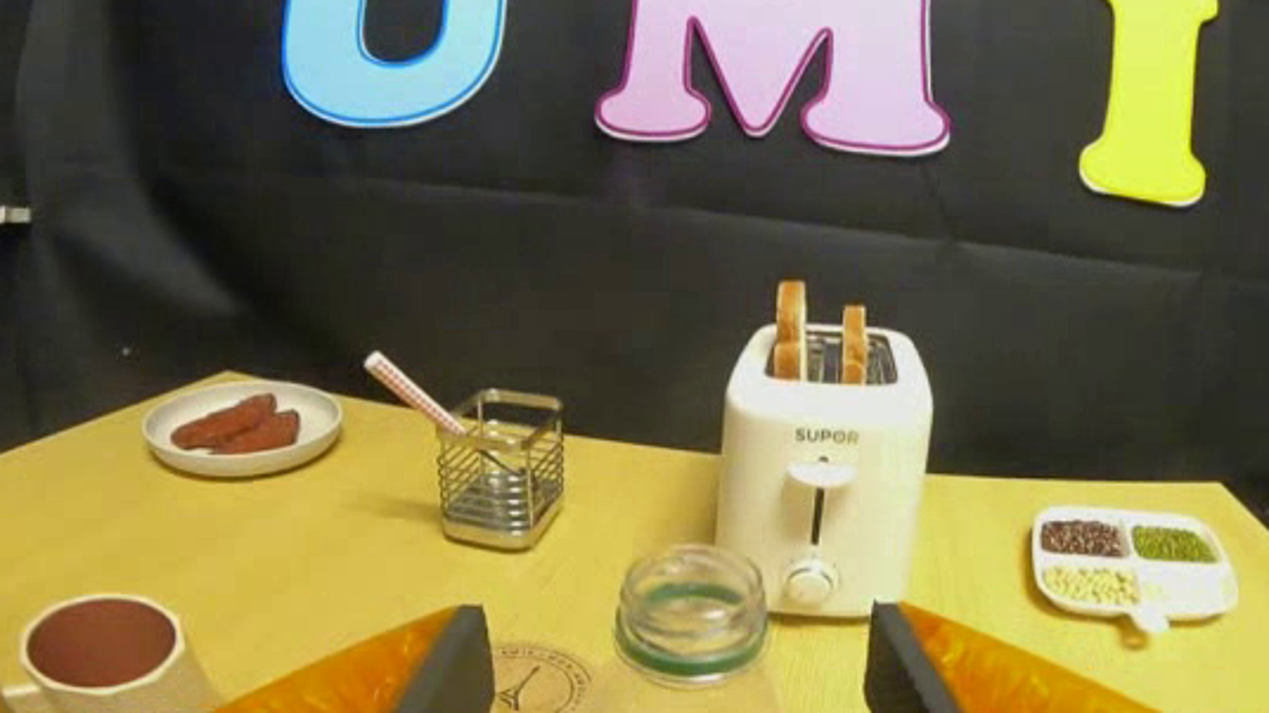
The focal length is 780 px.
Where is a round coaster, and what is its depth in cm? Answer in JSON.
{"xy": [538, 678], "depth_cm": 35.9}
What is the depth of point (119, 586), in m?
0.37
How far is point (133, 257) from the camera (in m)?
0.85
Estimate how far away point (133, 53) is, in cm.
80.7
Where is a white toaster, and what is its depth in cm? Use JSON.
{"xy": [822, 441], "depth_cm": 40.2}
